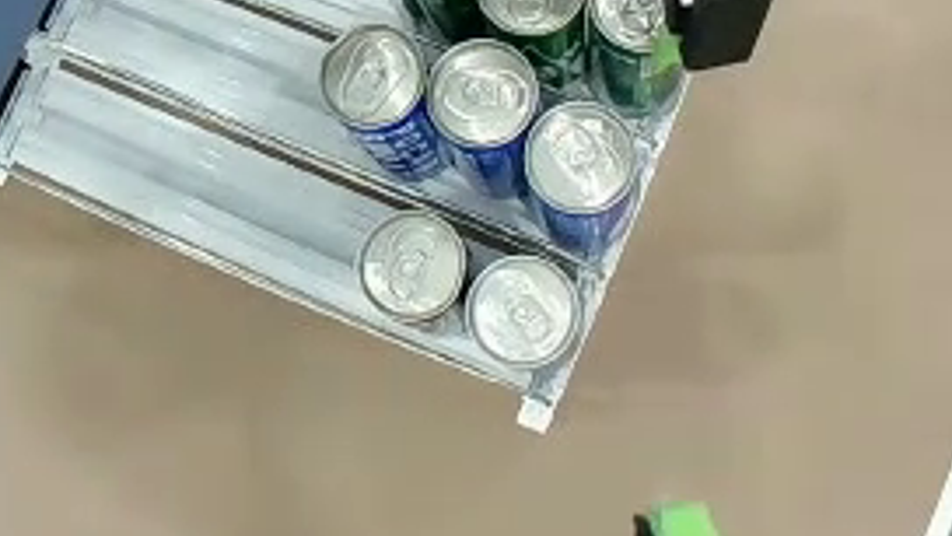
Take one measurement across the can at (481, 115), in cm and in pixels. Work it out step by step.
True size ≈ 4.6 cm
Edge pixels: (429, 103), (527, 126)
Apparent size = √((527 − 429)² + (126 − 103)²) = 101 px
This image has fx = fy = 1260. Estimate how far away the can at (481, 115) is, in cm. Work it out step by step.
Depth = focal length × true size ÷ apparent size = 1260 × 4.6 ÷ 101 = 57.4 cm
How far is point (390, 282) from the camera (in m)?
0.58
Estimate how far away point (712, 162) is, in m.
0.68
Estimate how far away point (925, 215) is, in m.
0.65
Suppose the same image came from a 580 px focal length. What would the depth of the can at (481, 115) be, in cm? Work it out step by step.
Depth = focal length × true size ÷ apparent size = 580 × 4.6 ÷ 101 = 26.4 cm
